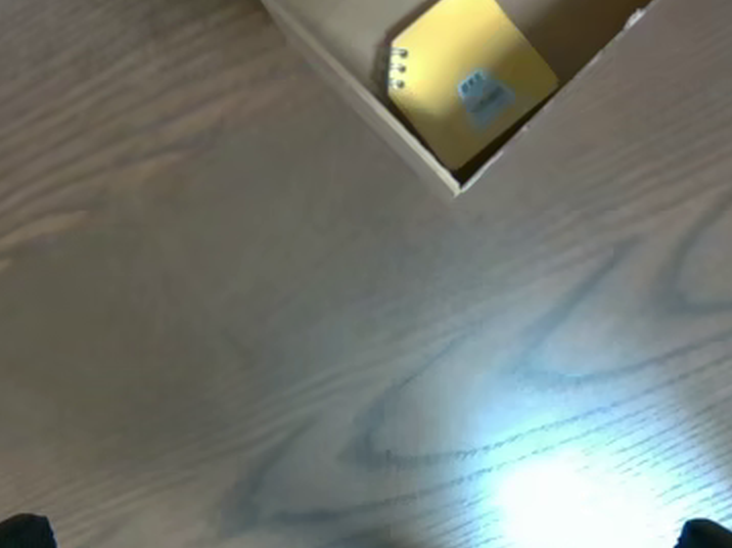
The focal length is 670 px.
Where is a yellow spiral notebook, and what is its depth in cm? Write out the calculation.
Pixel: (471, 78)
Opposite edges: (418, 19), (506, 127)
Size in pixels = sqrt((506 - 418)**2 + (127 - 19)**2) = 139 px
Actual size ~ 7.9 cm
Depth = focal length * actual size / size in pixels = 670 * 7.9 / 139 = 38.1 cm
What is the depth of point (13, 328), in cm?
43.2
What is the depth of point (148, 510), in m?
0.440
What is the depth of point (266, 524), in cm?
43.4
